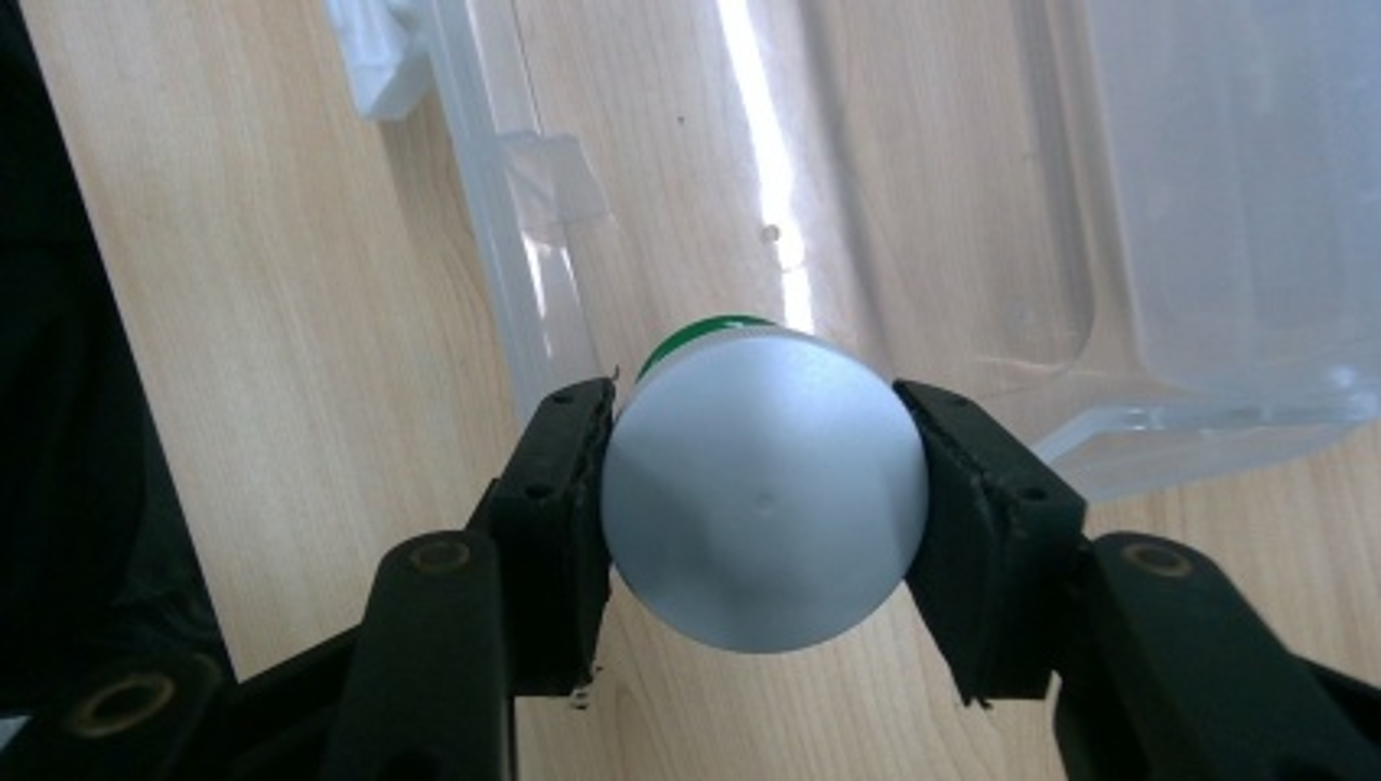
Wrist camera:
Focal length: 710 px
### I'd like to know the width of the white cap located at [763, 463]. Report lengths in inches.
1.6

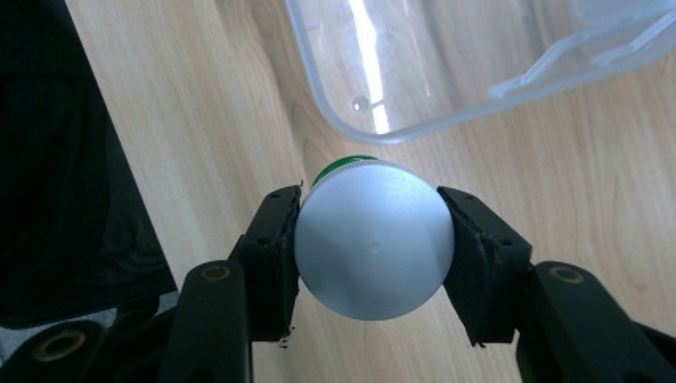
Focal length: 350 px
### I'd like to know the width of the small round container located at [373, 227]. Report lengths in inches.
1.5

